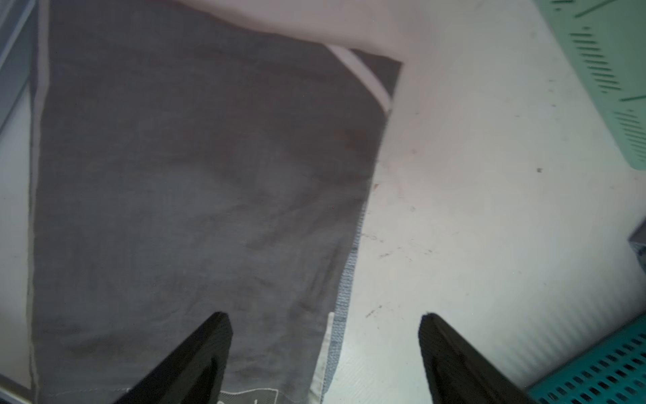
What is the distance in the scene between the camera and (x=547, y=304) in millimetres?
236

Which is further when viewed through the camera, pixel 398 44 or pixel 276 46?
pixel 398 44

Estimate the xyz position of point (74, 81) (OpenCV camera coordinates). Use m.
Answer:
(-0.150, -0.066, 0.135)

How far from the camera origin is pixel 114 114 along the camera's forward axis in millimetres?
140

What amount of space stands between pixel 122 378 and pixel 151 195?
0.12 m

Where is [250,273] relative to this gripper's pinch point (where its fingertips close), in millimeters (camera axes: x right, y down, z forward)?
(-52, -1, 65)

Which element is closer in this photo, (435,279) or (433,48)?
(433,48)

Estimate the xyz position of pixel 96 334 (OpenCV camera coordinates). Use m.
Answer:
(-0.152, 0.085, 0.151)

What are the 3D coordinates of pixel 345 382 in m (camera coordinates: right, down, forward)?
(0.021, 0.164, 0.216)

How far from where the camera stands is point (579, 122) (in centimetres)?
20.4

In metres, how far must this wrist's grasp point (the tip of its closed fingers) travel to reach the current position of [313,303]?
0.09

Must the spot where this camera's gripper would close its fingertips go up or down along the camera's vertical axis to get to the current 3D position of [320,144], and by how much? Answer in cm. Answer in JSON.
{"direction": "up", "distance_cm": 8.4}

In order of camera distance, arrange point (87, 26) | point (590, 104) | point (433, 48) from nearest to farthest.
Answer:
point (87, 26), point (433, 48), point (590, 104)

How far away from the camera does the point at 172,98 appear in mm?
143

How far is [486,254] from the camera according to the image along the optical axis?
0.701ft

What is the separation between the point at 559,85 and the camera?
0.20m

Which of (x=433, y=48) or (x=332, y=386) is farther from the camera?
(x=332, y=386)

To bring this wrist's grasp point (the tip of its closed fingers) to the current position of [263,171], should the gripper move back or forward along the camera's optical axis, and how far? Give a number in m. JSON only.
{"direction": "forward", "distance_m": 0.051}

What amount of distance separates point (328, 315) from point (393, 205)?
0.10 metres

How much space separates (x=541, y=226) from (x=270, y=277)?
0.26 metres

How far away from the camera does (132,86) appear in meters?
0.14

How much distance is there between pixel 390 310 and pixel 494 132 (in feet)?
0.57

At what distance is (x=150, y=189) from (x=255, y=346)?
0.13m

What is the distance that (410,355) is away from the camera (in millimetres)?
221

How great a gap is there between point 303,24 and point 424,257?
0.20 m

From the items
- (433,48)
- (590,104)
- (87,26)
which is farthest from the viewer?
(590,104)

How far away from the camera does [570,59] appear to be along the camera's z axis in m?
0.19
